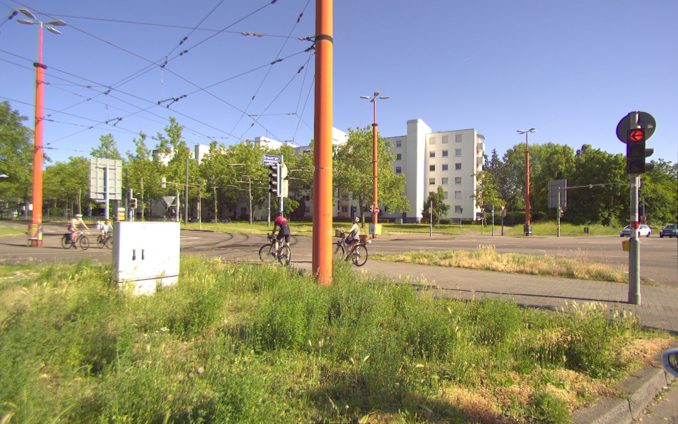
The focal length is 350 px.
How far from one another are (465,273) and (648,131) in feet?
16.5

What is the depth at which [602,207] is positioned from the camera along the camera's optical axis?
59.5 m

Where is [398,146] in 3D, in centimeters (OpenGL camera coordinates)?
(1261, 1436, -7650)

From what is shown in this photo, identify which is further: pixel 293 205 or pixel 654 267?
pixel 293 205

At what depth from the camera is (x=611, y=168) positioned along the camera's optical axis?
54.0 meters

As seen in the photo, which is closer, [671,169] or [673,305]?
[673,305]

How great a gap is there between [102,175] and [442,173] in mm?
59489

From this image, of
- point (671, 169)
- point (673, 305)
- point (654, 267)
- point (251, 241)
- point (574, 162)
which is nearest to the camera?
point (673, 305)

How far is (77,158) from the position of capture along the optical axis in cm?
6206

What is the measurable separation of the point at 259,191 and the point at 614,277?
69764 millimetres

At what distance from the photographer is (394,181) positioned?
55.8m

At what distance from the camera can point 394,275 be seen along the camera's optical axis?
9258 mm

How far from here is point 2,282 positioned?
24.1ft

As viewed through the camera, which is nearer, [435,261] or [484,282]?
[484,282]

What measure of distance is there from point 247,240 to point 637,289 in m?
22.2

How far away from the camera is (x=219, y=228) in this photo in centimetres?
4062

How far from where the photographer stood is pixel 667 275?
965 centimetres

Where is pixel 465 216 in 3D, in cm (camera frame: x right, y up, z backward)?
(2311, -40, -6481)

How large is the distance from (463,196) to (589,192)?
20.9m

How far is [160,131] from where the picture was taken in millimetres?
44754

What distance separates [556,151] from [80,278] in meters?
87.0

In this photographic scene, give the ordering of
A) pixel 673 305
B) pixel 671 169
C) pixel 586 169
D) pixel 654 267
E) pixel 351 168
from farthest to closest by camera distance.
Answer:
pixel 671 169 > pixel 586 169 > pixel 351 168 > pixel 654 267 > pixel 673 305

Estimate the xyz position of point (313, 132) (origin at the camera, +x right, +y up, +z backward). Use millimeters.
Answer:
(-617, 1756, -7730)
